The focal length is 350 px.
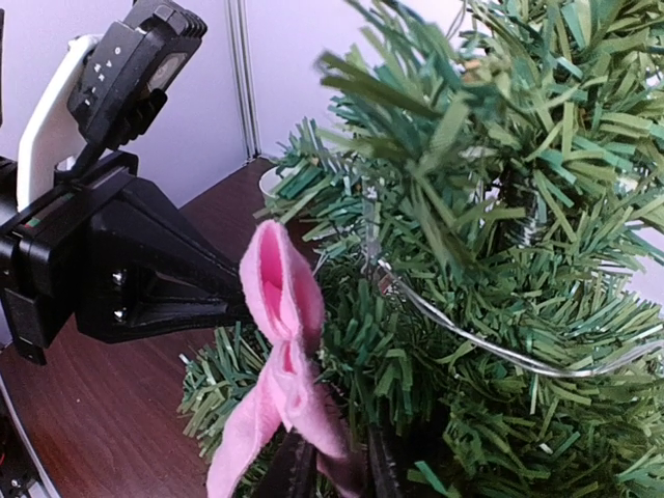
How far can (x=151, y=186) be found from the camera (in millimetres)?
143

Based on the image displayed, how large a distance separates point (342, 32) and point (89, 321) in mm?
597

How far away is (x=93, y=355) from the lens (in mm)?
402

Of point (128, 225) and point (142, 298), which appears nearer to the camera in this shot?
point (128, 225)

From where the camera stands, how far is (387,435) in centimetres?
7.8

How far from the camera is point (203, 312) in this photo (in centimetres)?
14.4

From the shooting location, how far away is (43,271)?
0.09 meters

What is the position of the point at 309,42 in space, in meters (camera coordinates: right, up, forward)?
(-0.052, 0.387, 0.589)

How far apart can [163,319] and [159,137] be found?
0.59 meters

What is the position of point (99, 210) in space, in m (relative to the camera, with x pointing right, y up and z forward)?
(-0.090, 0.014, 0.112)

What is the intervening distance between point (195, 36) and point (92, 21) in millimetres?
530

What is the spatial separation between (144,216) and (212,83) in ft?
2.17

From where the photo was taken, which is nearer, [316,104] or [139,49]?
[139,49]

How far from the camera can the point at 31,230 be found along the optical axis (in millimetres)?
86

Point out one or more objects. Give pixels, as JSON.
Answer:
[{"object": "bow", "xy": [275, 311]}, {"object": "thin clear light string", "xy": [498, 348]}]

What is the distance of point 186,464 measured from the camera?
1.017ft

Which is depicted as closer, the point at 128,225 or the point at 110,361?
the point at 128,225

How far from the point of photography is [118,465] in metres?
0.30
